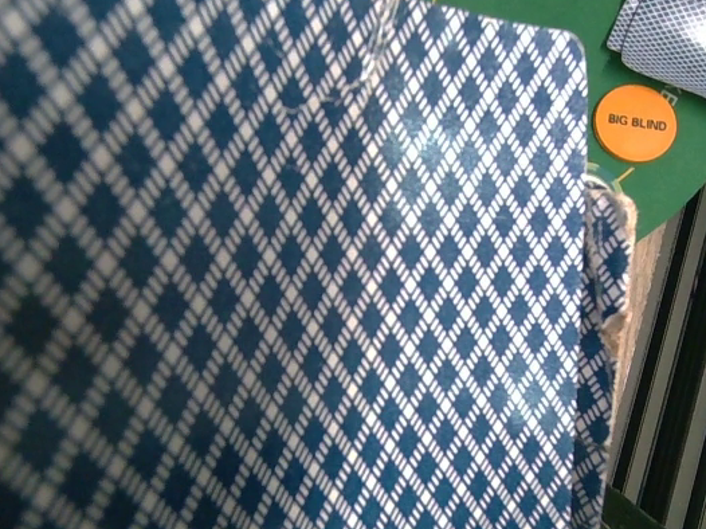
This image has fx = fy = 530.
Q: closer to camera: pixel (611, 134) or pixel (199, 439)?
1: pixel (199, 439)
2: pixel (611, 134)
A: 1
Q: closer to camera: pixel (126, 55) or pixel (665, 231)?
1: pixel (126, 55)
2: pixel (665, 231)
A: 1
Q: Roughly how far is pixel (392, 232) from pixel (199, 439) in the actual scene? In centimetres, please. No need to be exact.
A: 3 cm
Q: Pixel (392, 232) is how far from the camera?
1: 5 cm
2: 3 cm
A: 1
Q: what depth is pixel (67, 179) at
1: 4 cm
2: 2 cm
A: 1
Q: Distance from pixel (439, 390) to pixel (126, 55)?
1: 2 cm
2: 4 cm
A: 2
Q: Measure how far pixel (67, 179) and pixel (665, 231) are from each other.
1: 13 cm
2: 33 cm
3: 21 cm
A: 2
